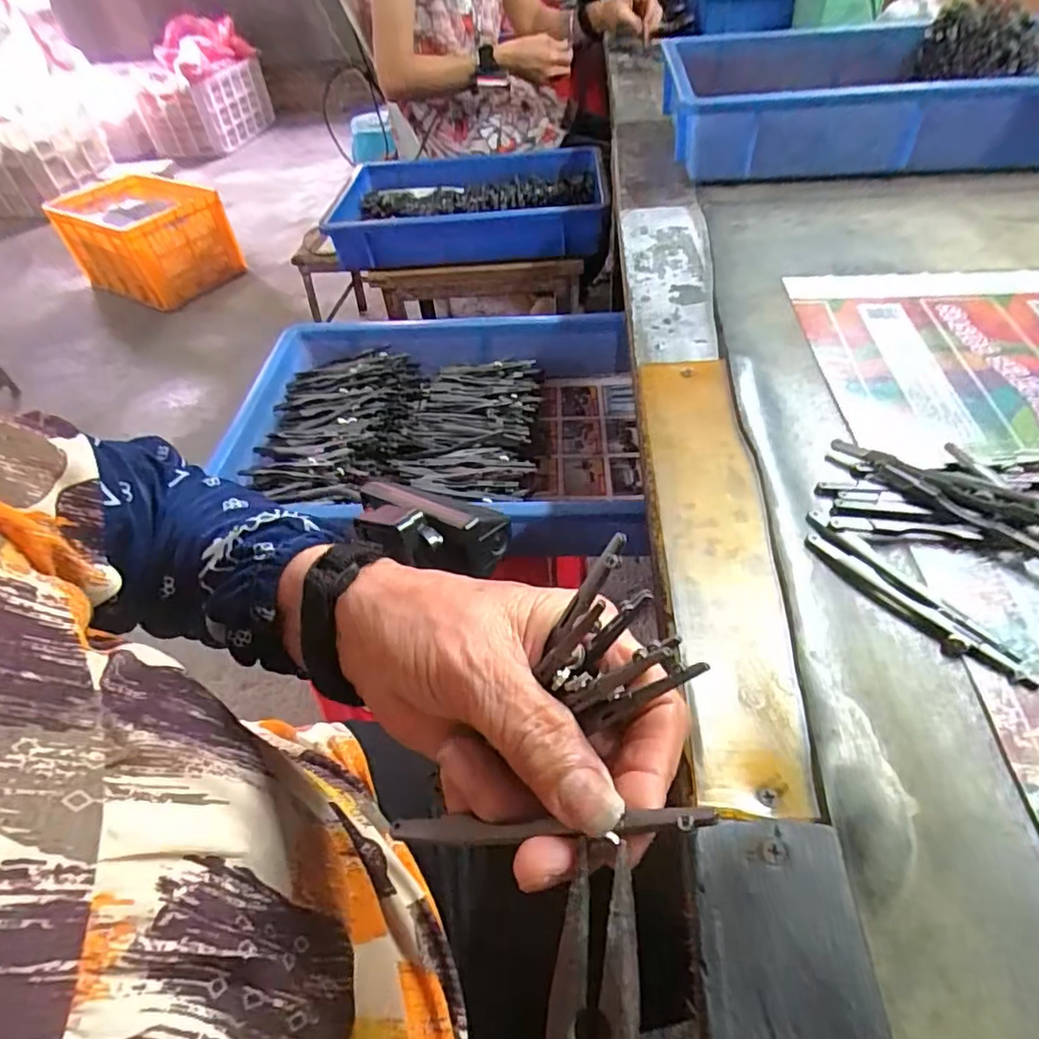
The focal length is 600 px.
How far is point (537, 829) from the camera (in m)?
0.164
